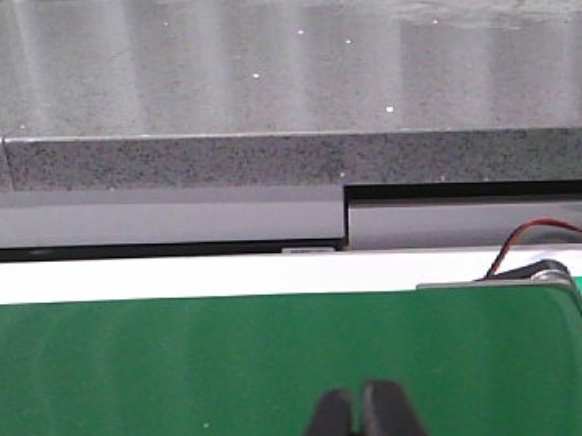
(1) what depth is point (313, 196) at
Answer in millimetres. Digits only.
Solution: 569
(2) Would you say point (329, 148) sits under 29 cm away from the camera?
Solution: no
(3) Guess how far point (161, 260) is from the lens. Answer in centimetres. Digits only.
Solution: 58.8
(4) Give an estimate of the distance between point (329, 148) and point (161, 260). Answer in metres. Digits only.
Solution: 0.149
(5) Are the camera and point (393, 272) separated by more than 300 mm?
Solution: yes
